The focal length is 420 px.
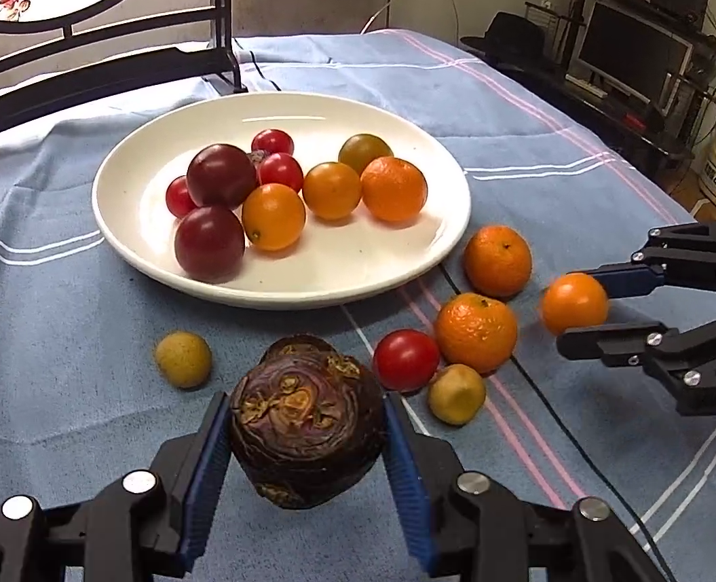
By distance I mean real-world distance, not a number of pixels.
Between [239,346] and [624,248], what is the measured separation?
329mm

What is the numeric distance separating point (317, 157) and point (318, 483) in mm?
281

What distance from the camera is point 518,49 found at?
1099 millimetres

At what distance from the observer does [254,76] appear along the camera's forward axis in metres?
0.478

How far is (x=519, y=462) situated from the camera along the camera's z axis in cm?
17.7

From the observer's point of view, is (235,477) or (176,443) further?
(235,477)

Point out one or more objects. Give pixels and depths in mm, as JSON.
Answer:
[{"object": "white plate", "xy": [447, 235], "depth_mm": 238}]

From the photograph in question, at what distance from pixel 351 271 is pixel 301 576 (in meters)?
0.163

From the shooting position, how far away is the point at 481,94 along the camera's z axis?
20.43 inches

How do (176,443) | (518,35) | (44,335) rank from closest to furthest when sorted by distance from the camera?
1. (176,443)
2. (44,335)
3. (518,35)

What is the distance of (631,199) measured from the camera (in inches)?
14.89

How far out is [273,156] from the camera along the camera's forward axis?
248 millimetres

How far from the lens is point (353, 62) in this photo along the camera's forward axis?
0.557 m

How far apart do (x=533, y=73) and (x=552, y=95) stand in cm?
10.0

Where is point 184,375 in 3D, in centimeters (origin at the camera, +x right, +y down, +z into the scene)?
(-7.6, 3.7, 17.1)

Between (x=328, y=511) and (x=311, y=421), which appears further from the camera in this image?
(x=328, y=511)

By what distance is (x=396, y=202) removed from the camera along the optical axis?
257 millimetres

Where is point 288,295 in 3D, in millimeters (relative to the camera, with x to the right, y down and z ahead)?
(-31, 2, 184)
